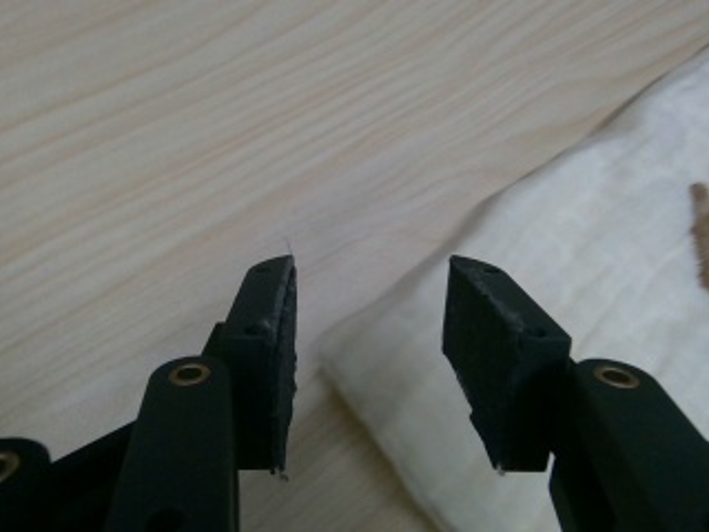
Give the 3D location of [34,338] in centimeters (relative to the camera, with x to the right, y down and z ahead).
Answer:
(-9.4, 2.1, 13.6)

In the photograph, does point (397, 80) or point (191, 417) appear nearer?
point (191, 417)

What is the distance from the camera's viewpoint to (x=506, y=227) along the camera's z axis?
0.16 meters

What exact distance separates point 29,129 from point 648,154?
22.4cm

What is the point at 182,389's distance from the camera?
6.5 cm

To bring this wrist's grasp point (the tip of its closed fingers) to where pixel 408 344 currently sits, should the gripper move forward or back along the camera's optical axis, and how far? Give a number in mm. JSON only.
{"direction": "forward", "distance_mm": 27}

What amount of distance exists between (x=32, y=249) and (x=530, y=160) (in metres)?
0.17

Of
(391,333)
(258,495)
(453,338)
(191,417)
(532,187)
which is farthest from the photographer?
(532,187)

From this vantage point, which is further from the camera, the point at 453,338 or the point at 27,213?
the point at 27,213

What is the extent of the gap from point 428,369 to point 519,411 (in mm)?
62

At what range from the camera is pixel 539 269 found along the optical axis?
0.15 meters

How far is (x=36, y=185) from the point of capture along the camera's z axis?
15.9 centimetres

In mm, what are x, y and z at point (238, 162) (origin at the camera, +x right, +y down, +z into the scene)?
(-41, -36, 167)

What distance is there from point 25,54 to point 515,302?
21.0cm

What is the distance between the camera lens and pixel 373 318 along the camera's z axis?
0.472 ft

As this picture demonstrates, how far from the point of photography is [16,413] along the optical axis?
0.13 meters

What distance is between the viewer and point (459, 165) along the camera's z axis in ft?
0.56

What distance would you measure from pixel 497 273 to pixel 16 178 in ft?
0.53

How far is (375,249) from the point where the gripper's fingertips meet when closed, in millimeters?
43

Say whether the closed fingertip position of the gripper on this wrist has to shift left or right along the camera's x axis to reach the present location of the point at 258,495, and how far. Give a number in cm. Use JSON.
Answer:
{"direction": "left", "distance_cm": 2.8}

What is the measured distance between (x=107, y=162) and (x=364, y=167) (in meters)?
0.09

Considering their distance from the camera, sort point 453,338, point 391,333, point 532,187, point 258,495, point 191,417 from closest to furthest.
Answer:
point 191,417, point 453,338, point 258,495, point 391,333, point 532,187

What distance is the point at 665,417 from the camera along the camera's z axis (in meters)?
0.06

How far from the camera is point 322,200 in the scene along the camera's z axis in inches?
6.35

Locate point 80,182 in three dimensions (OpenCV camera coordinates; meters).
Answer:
(-0.094, -0.029, 0.160)

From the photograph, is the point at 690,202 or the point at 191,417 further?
the point at 690,202

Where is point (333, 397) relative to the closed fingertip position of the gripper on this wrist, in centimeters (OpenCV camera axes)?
(-1.0, 2.9, 1.9)
